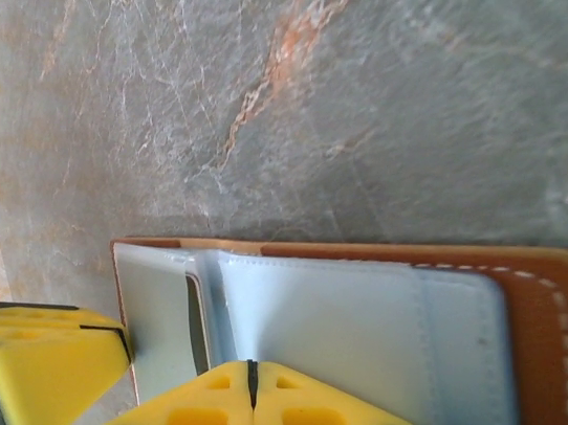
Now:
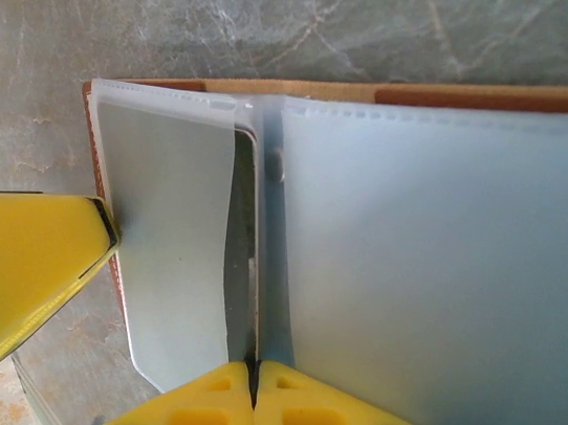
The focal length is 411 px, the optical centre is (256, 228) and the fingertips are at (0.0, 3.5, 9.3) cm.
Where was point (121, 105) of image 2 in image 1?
[128, 260]
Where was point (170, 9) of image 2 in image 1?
[174, 196]
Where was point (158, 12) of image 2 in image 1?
[166, 195]
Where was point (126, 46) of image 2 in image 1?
[144, 206]
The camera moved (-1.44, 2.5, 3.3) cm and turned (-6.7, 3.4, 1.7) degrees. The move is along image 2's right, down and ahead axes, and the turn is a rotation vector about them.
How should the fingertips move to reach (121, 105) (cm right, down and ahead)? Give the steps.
Same point in image 1: (128, 260)
Lens distortion: small
Corrected for the turn = (128, 260) rotated by (6.7, -3.4, -1.7) degrees = (101, 216)
Disparity in y = 216 - 105 = 111 px
Pixels from centre = 216 - 228 = -12 px
Depth = (focal length * move down - pixels from centre * move ahead) / disparity = (411 * 2.5 - (-12) * 3.3) / 111 = (1027.5 - (-39.6)) / 111 = 1067.1 / 111 = 9.6 cm
Right of the camera = (x - centre x) * depth / focal length = (121 - 256) * 9.6 / 411 = -3.2 cm
Down from the camera = (y - centre y) * depth / focal length = (105 - 228) * 9.6 / 411 = -2.9 cm
Offset = (right, down, depth) - fingertips = (-3.2, -2.9, 9.6) - (0.0, 3.5, 9.3) = (-3.2, -6.4, 0.3) cm
Between the fingers? no
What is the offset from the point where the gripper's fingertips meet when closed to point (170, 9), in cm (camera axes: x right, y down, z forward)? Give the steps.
Same point in image 1: (174, 196)
Lens distortion: small
Corrected for the turn = (174, 196) rotated by (6.7, -3.4, -1.7) degrees = (145, 149)
Disparity in y = 149 - 9 = 140 px
Pixels from centre = 149 - 228 = -79 px
Depth = (focal length * move down - pixels from centre * move ahead) / disparity = (411 * 2.5 - (-79) * 3.3) / 140 = (1027.5 - (-260.7)) / 140 = 1288.2 / 140 = 9.2 cm
Right of the camera = (x - centre x) * depth / focal length = (170 - 256) * 9.2 / 411 = -1.9 cm
Down from the camera = (y - centre y) * depth / focal length = (9 - 228) * 9.2 / 411 = -4.9 cm
Offset = (right, down, depth) - fingertips = (-1.9, -4.9, 9.2) - (0.0, 3.5, 9.3) = (-1.9, -8.4, -0.1) cm
Between the fingers? no
